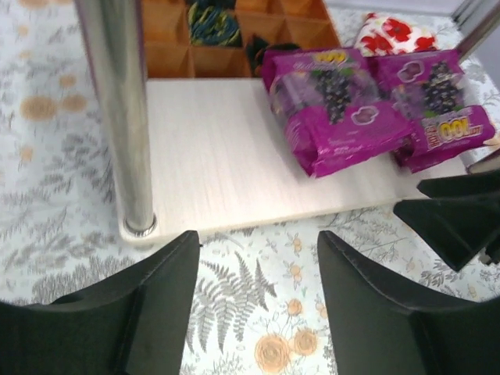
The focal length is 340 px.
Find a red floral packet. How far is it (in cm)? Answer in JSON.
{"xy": [388, 37], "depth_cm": 64.4}
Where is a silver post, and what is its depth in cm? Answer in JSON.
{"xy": [110, 17], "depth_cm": 12.5}
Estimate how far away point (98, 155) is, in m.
0.412
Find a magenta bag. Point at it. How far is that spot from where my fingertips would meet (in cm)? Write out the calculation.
Where the fingertips would meet: pixel (259, 233), depth ≈ 14.9 cm
Magenta bag: pixel (344, 126), depth ≈ 37.8 cm
Ahead = object depth − fingertip depth = 37.8 − 14.9 = 22.9 cm
Right of the fingertips ≈ 9.2 cm
Down from the fingertips ≈ -9.1 cm
Distance = √(ahead² + right² + down²) = √(22.9² + 9.2² + (-9.1)²) = 26.3 cm
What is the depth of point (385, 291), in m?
0.078
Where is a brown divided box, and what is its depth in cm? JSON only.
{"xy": [284, 21], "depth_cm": 56.1}
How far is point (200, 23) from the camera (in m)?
0.486
